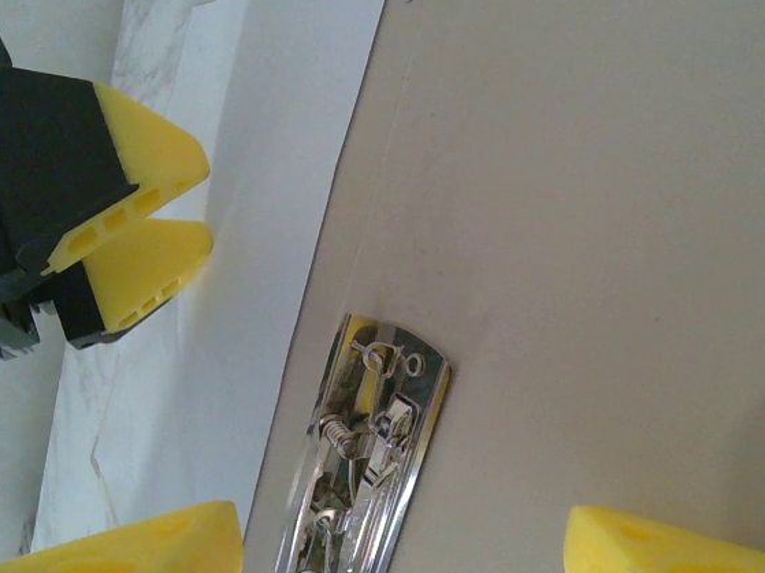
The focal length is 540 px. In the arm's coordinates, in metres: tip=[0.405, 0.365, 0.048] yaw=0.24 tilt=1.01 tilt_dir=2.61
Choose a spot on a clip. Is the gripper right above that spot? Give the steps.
Clip: at (360, 497)
Where the gripper would land: (509, 515)
Offset right in the image ≈ -0.049 m
Offset up in the image ≈ 0.000 m
Image right, in the arm's axes = (cos(yaw), sin(yaw)) = (cos(0.24), sin(0.24)) = (0.971, 0.238)
Image up, in the arm's axes = (-sin(yaw), cos(yaw)) = (-0.238, 0.971)
Move = offset right × image right + offset up × image up = -0.049 × (0.971, 0.238) + 0.000 × (-0.238, 0.971) = (-0.048, -0.012) m
New position = tip + move = (0.405, 0.365) + (-0.048, -0.012) = (0.357, 0.353) m
Distance to move = √((-0.048)² + (-0.012)²) = 0.049 m
Lined up (within 0.02 m)? 0.049 ≥ 0.02, so no
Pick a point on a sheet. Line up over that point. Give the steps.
Sheet: at (278, 168)
Where the gripper would land: (509, 515)
Offset right in the image ≈ -0.101 m
Offset up in the image ≈ 0.116 m
Image right, in the arm's axes = (cos(yaw), sin(yaw)) = (cos(0.24), sin(0.24)) = (0.971, 0.238)
Image up, in the arm's axes = (-sin(yaw), cos(yaw)) = (-0.238, 0.971)
Move = offset right × image right + offset up × image up = -0.101 × (0.971, 0.238) + 0.116 × (-0.238, 0.971) = (-0.126, 0.089) m
New position = tip + move = (0.405, 0.365) + (-0.126, 0.089) = (0.279, 0.454) m
Distance to move = √((-0.126)² + 0.089²) = 0.154 m
Lined up before moving (within 0.02 m)? 0.154 ≥ 0.02, so no
